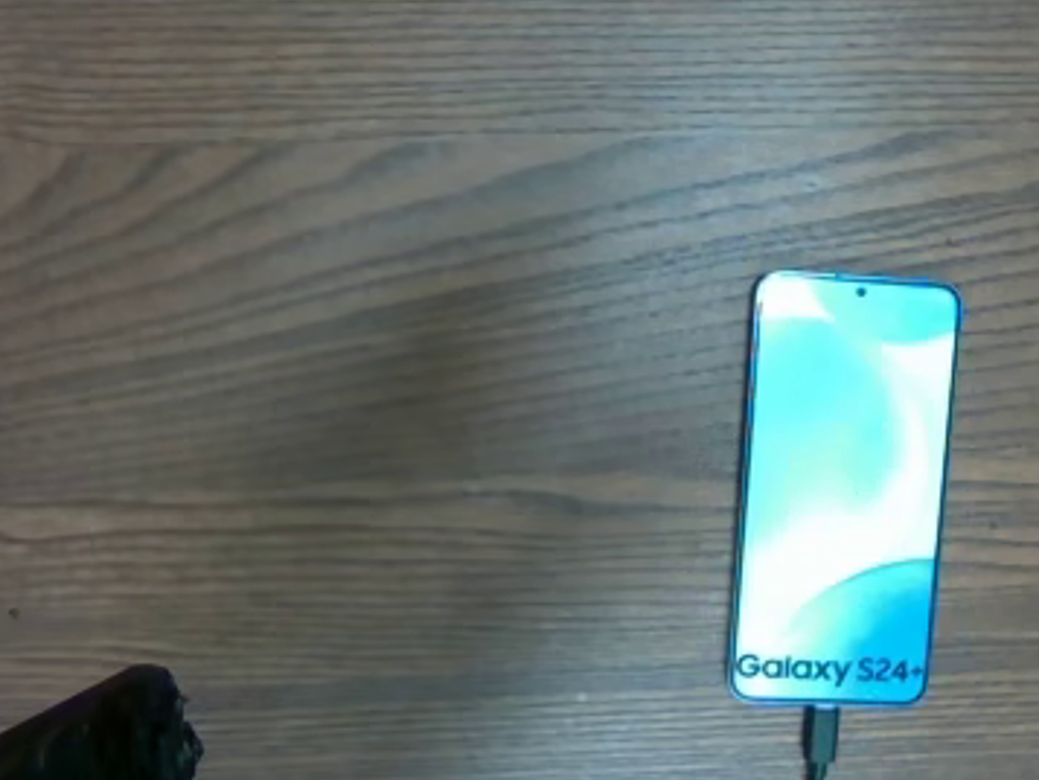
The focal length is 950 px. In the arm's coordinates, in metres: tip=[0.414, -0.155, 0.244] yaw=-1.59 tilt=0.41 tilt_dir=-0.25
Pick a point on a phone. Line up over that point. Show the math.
Phone: at (854, 333)
Going straight down, the gripper lands at: (580, 439)
Error right in the picture ≈ 0.097 m
Error up in the picture ≈ 0.039 m
Picture right, in the arm's axes = (cos(yaw), sin(yaw)) = (cos(-1.59), sin(-1.59)) = (-0.019, -1.000)
Picture up, in the arm's axes = (-sin(yaw), cos(yaw)) = (1.000, -0.019)
Move = error right * picture right + error up * picture up = 0.097 * (-0.019, -1.000) + 0.039 * (1.000, -0.019) = (0.037, -0.098) m
Goal = tip + move = (0.414, -0.155) + (0.037, -0.098) = (0.451, -0.253) m
Length of the move = sqrt(0.037^2 + (-0.098)^2) = 0.105 m
Lined up before the move (within 0.02 m)? 0.105 >= 0.02, so no
